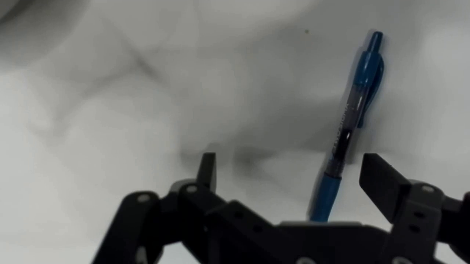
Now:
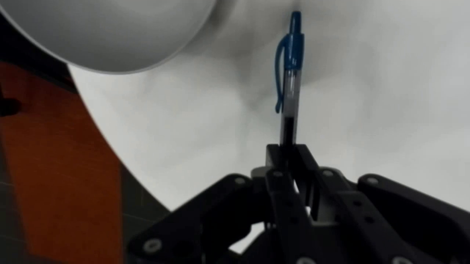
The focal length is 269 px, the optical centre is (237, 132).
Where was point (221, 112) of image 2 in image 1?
[48, 155]
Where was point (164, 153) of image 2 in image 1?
out of view
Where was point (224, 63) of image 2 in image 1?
[55, 88]
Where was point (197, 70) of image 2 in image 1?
[14, 88]
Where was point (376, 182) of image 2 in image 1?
on the gripper
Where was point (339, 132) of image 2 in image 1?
hidden
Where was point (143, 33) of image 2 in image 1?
out of view
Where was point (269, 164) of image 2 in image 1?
on the gripper
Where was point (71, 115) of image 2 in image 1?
out of view
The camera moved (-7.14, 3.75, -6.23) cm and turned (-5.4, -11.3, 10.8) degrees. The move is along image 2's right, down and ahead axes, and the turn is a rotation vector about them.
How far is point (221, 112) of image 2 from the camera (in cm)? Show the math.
Same point in image 1: (48, 155)
Lens distortion: small
Without the rotation = (48, 155) rotated by (5.4, 11.3, -10.8) degrees = (124, 155)
Shift in x = 124 − 221 = -97 px
Pixels from centre = 124 − 237 = -113 px
Depth = (focal length × move right − pixels from centre × move ahead) / shift = (269 × (-7.14) − (-113) × (-6.23)) / (-97) = (-1920.66 − 703.99) / (-97) = -2624.65 / (-97) = 27.1 cm
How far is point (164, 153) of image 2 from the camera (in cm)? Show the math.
Same point in image 1: out of view, so can't triangulate
Depth ≈ 30.3 cm
